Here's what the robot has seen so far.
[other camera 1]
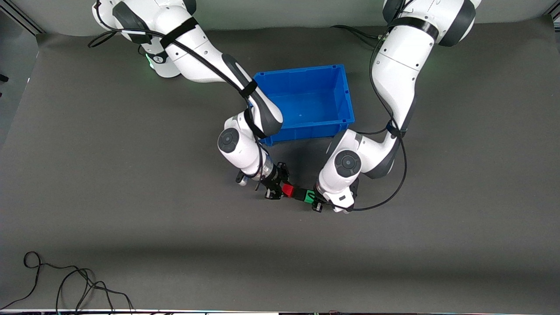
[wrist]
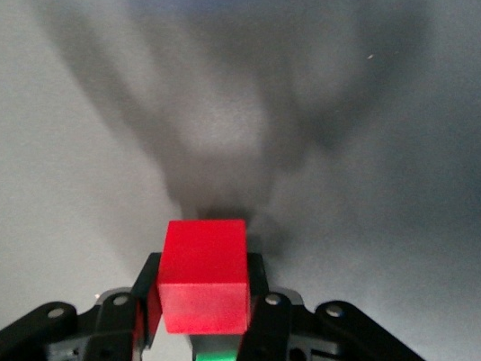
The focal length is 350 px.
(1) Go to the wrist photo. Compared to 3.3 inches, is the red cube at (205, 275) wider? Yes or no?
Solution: No
